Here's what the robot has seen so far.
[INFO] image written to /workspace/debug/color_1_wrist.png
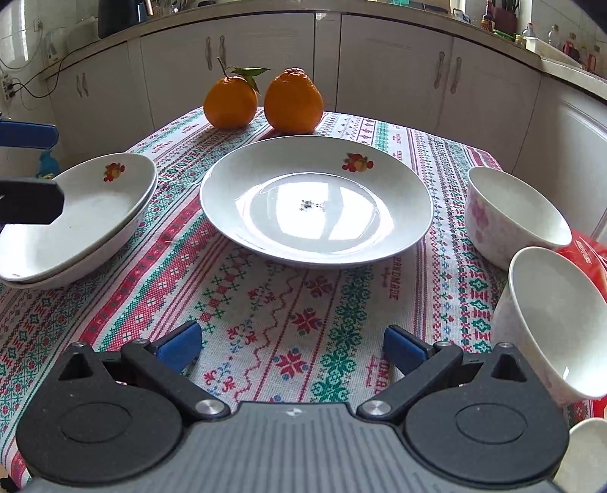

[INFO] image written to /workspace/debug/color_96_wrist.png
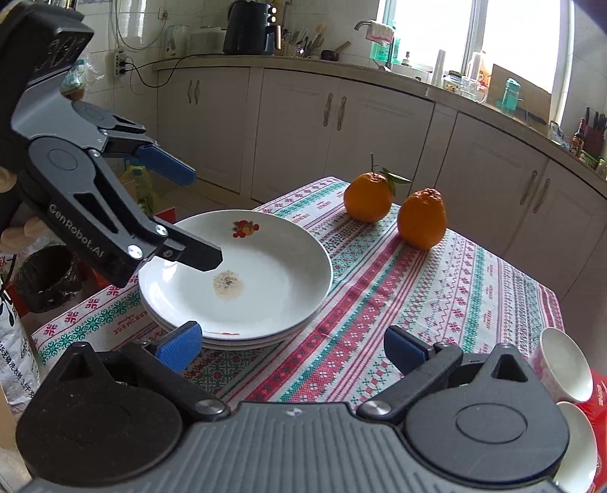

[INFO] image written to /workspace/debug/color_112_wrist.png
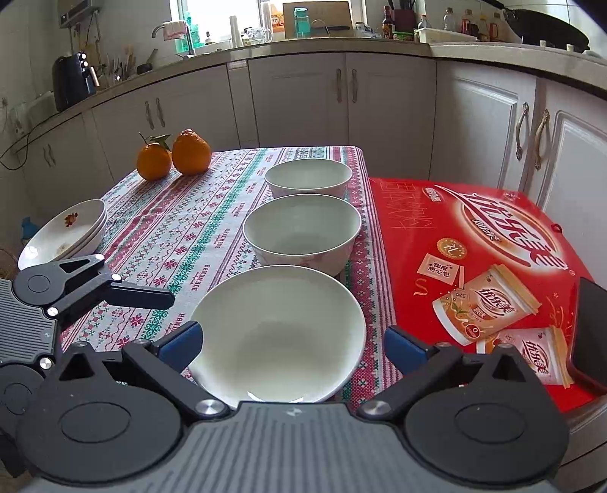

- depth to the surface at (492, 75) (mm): 495
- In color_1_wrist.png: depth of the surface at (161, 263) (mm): 192
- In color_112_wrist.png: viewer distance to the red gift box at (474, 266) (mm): 280
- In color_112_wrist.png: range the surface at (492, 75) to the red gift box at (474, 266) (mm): 640
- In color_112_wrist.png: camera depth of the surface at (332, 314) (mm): 184
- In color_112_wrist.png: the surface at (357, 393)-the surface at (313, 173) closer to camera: surface at (357, 393)
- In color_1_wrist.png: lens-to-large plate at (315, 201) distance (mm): 242
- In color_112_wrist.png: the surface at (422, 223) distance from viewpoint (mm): 348
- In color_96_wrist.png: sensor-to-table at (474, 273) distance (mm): 389
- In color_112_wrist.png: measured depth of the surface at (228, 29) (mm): 1187
